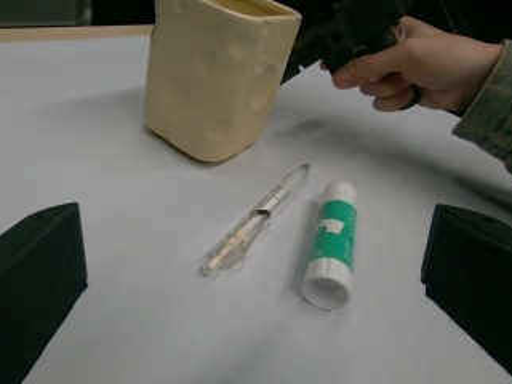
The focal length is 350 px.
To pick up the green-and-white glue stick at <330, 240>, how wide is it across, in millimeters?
Approximately 23 millimeters.
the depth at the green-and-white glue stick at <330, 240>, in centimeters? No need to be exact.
Approximately 20 centimeters.
